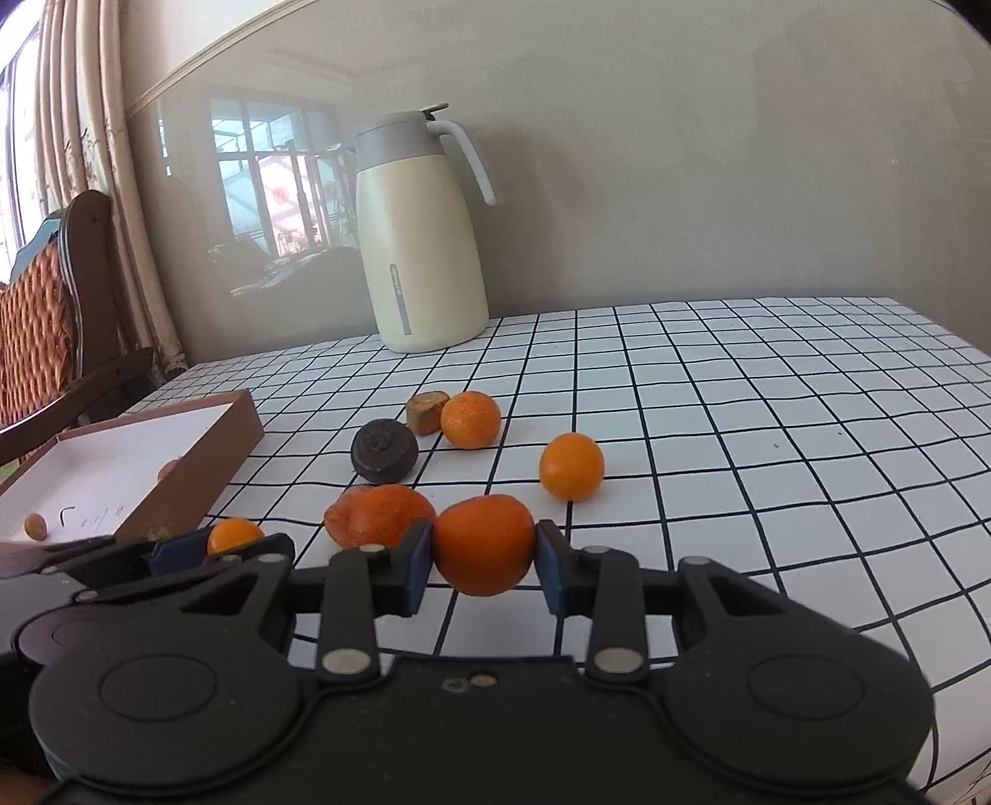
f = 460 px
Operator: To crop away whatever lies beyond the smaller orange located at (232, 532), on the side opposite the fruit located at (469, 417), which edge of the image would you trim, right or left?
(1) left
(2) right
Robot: 1
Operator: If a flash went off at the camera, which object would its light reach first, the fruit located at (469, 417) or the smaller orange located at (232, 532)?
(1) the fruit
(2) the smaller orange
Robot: 2
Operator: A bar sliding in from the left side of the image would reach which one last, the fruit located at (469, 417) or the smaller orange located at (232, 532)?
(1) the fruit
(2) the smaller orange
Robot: 1
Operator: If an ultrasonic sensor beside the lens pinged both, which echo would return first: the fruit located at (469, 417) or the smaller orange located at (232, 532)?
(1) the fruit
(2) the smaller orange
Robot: 2
